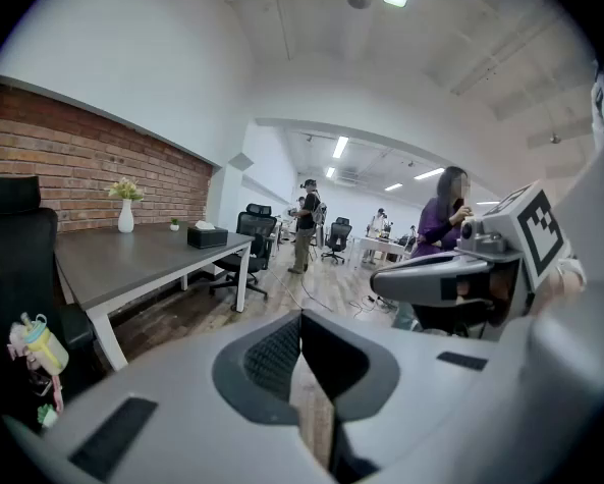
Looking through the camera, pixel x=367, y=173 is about 4.7 metres away.
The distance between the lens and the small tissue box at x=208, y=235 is 0.7 metres.
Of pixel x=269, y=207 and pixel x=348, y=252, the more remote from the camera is pixel x=348, y=252.
